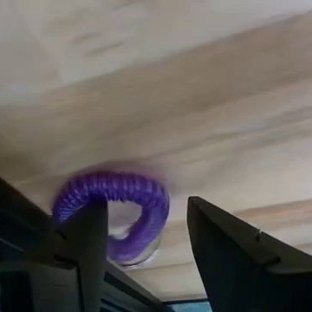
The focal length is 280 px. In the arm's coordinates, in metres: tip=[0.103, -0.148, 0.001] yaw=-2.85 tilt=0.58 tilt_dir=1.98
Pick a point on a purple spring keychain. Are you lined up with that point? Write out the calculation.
Purple spring keychain: pixel (144, 192)
Where the gripper would land: (151, 207)
Gap right in the image ≈ -0.004 m
Gap up in the image ≈ 0.017 m
Image right, in the arm's axes = (cos(yaw), sin(yaw)) = (cos(-2.85), sin(-2.85)) = (-0.958, -0.287)
Image up, in the arm's axes = (-sin(yaw), cos(yaw)) = (0.287, -0.958)
Move = gap right × image right + gap up × image up = -0.004 × (-0.958, -0.287) + 0.017 × (0.287, -0.958) = (0.009, -0.015) m
New position = tip + move = (0.103, -0.148) + (0.009, -0.015) = (0.112, -0.163) m
Length of the move = √(0.009² + (-0.015)²) = 0.017 m
Lined up (within 0.02 m)? 0.017 < 0.02, so yes
